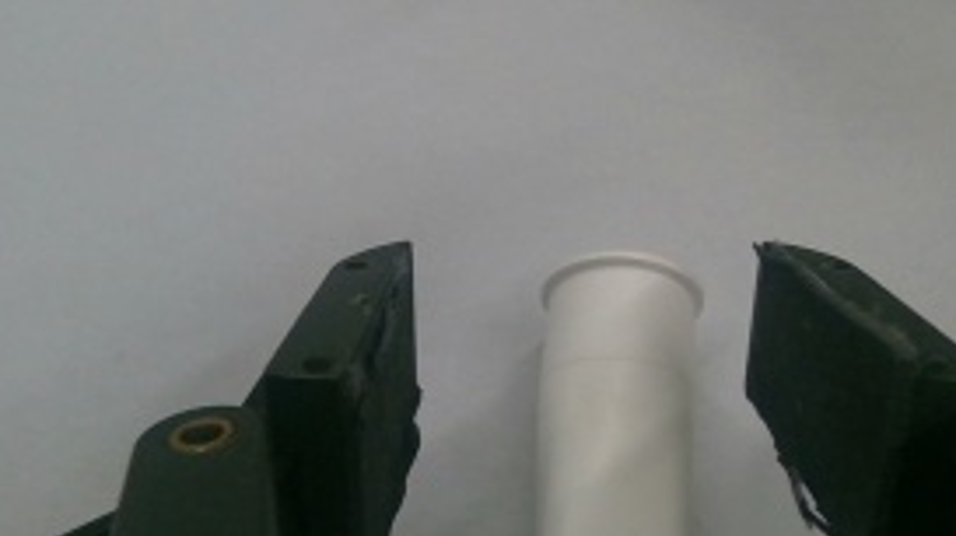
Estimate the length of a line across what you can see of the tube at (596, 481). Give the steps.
True size ≈ 2.1 cm
Edge pixels: (538, 480), (688, 485)
Apparent size = √((688 − 538)² + (485 − 480)²) = 150 px
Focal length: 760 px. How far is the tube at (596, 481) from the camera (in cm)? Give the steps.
Distance from the camera = focal length × true size ÷ apparent size = 760 × 2.1 ÷ 150 = 10.6 cm
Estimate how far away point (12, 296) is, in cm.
13.9
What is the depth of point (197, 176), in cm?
15.6
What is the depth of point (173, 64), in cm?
17.5
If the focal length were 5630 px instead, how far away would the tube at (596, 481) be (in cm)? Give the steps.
Distance from the camera = focal length × true size ÷ apparent size = 5630 × 2.1 ÷ 150 = 78.8 cm
